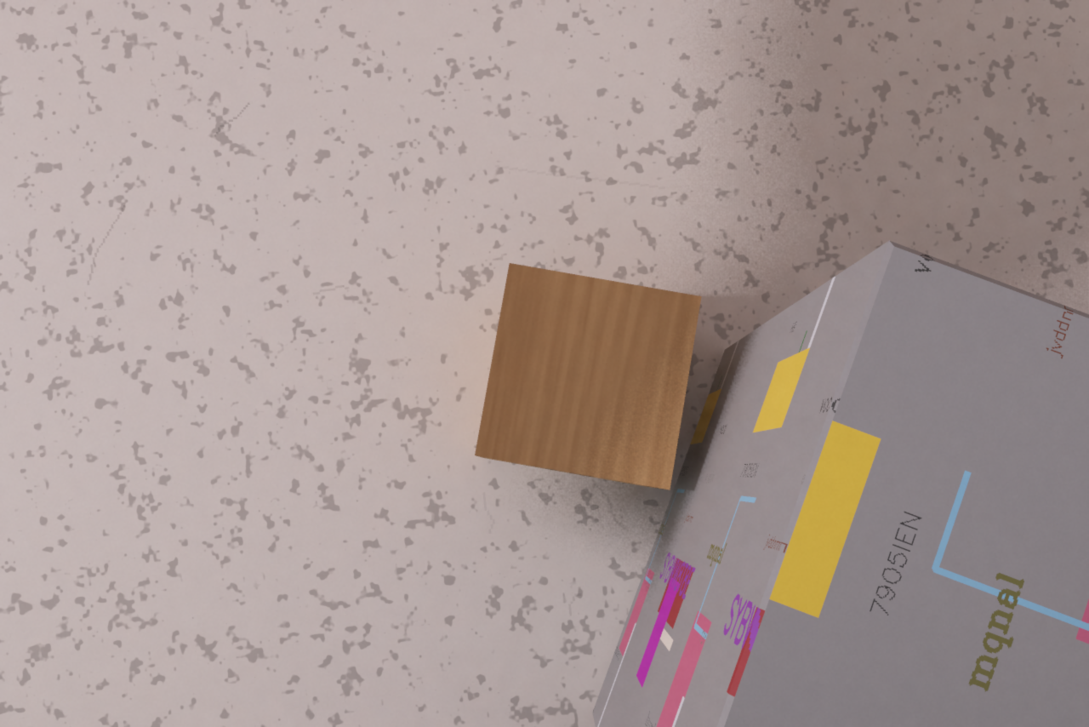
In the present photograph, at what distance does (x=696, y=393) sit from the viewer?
1.053 feet

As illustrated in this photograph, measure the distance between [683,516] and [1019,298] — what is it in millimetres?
124

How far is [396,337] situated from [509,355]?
0.057 m

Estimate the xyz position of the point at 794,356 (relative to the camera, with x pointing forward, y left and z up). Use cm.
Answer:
(21.2, -4.5, 0.1)

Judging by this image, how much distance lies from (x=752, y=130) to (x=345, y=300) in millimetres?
123

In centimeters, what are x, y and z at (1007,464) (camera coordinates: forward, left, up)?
(16.7, -6.6, -1.4)

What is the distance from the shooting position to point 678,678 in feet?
0.677

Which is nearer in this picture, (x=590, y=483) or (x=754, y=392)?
(x=754, y=392)

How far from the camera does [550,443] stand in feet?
0.897

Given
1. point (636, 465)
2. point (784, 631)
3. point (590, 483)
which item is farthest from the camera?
point (590, 483)

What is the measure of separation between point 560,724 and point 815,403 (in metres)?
0.166

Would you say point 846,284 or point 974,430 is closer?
point 974,430

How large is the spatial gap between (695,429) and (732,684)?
159mm

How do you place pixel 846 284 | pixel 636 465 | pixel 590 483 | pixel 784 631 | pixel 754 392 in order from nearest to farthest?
pixel 784 631 < pixel 846 284 < pixel 754 392 < pixel 636 465 < pixel 590 483

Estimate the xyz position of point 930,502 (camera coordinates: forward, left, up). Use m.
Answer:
(0.166, -0.055, -0.020)

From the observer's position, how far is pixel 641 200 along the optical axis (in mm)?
326

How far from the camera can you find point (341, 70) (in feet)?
1.080

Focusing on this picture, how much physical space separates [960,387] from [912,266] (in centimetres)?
1.9

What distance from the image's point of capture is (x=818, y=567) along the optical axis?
0.542ft

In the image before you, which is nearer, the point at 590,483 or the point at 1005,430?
the point at 1005,430

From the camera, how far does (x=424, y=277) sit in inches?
12.75

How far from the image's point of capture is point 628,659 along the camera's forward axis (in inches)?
11.06

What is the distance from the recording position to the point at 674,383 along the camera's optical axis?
0.275 metres
